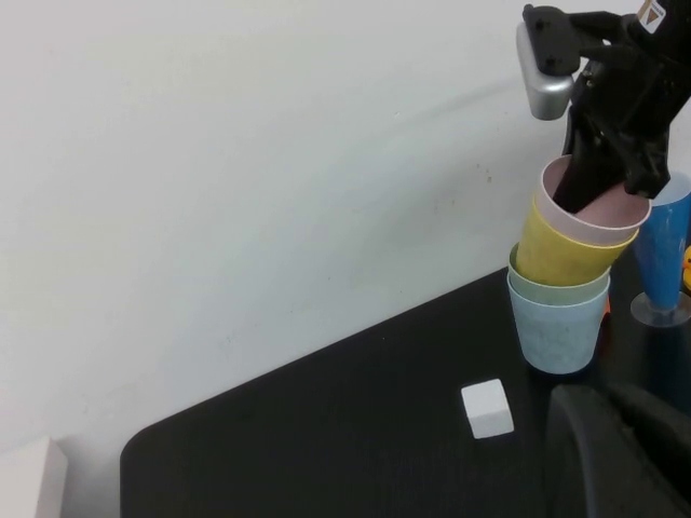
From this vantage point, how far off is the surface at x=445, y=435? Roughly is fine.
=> 56 cm
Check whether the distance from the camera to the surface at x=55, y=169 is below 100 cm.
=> yes
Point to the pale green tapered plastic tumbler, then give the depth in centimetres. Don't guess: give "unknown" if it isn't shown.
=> x=556, y=291, 50 cm
